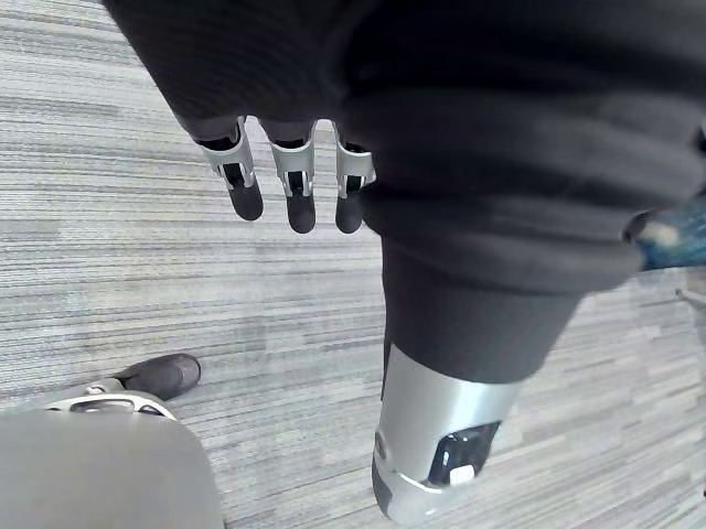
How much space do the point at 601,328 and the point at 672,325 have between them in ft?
1.342

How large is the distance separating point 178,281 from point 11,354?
0.749ft

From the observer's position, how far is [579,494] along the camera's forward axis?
0.840 m

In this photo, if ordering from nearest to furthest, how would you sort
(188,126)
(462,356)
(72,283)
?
(462,356) < (188,126) < (72,283)

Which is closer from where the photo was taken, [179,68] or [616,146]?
[616,146]

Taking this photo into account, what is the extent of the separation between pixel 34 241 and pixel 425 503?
632mm

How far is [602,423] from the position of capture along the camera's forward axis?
2.977ft

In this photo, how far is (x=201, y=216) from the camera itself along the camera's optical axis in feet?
1.838

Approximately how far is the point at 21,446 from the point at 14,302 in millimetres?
428

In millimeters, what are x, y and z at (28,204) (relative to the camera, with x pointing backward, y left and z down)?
(-476, 480, -102)

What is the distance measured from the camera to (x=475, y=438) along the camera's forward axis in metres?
0.080

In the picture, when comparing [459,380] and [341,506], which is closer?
[459,380]

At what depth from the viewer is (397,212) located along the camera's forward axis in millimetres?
61

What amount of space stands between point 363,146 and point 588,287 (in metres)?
0.049

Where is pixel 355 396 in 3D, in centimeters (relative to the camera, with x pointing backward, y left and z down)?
(-63.7, 1.1, 23.2)

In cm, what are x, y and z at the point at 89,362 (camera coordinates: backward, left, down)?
(-48.8, 39.7, 12.7)

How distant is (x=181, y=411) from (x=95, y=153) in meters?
0.420

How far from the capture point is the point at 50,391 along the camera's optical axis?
0.468 metres

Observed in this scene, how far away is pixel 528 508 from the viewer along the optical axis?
0.772 meters

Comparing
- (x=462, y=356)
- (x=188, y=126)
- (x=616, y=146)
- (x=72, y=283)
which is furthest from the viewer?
(x=72, y=283)

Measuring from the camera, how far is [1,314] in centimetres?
45.5

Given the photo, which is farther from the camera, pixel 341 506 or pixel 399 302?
pixel 341 506

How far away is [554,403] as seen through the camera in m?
0.841
